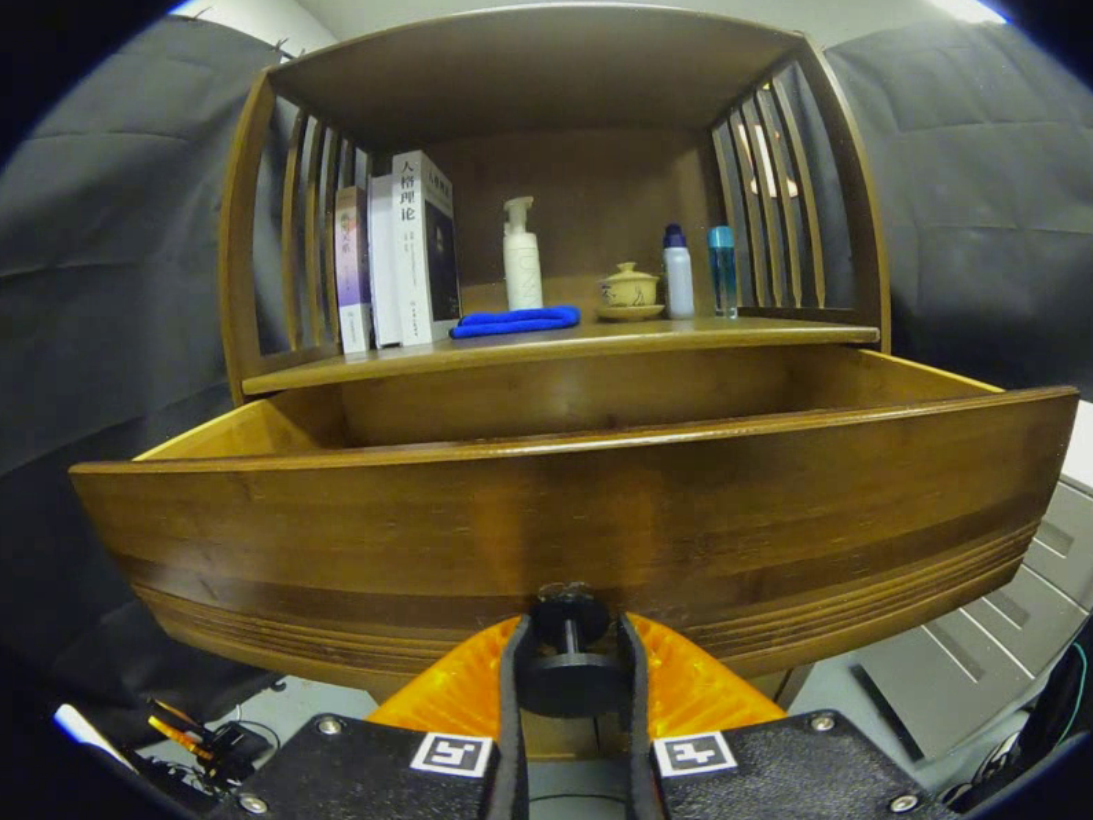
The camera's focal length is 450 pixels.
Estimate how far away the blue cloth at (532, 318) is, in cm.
49.6
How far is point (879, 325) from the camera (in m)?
0.29
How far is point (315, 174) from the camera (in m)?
0.35
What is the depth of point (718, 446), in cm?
12.7
